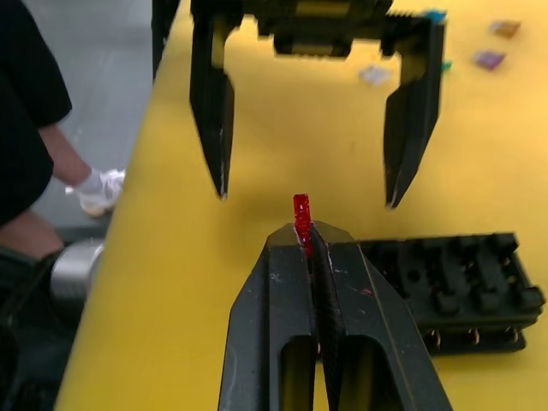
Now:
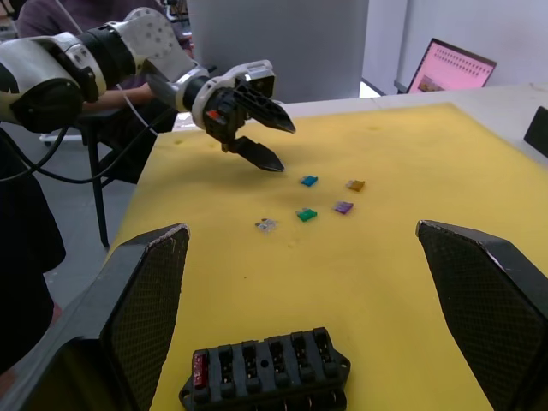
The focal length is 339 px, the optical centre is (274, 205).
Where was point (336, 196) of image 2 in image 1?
[476, 44]
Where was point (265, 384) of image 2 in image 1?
[416, 307]
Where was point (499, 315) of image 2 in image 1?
on the gripper
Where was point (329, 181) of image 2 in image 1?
[463, 22]
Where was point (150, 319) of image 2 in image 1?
on the gripper
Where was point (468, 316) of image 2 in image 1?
on the gripper
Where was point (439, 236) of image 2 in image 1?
on the gripper
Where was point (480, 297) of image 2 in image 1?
on the gripper
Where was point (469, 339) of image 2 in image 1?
on the gripper
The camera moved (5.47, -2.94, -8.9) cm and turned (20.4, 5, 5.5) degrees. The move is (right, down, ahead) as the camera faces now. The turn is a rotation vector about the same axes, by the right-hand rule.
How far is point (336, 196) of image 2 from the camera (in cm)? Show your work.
Same point in image 1: (476, 44)
Lens distortion: small
Corrected for the turn = (476, 44) rotated by (-20.4, -5, -5.5) degrees = (412, 165)
Shift in x = 412 − 336 = 76 px
Pixels from centre = 412 − 274 = 138 px
Depth = (focal length × move right − pixels from centre × move ahead) ÷ shift = (339 × 5.47 − 138 × (-8.9)) ÷ 76 = (1854.33 − (-1228.2)) ÷ 76 = 3082.53 ÷ 76 = 40.6 cm
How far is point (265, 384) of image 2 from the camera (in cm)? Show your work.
Same point in image 1: (416, 307)
Lens distortion: small
Corrected for the turn = (416, 307) rotated by (-20.4, -5, -5.5) degrees = (422, 438)
Shift in x = 422 − 265 = 157 px
Pixels from centre = 422 − 274 = 148 px
Depth = (focal length × move right − pixels from centre × move ahead) ÷ shift = (339 × 5.47 − 148 × (-8.9)) ÷ 157 = (1854.33 − (-1317.2)) ÷ 157 = 3171.53 ÷ 157 = 20.2 cm
